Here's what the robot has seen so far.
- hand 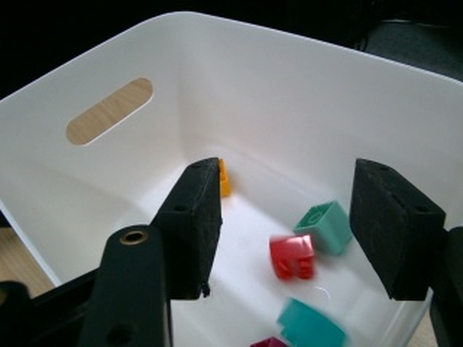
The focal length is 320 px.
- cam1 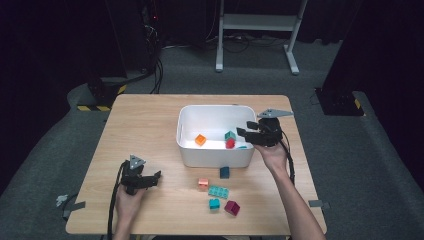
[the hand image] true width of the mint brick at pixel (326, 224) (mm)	40
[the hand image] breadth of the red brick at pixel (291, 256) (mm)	33
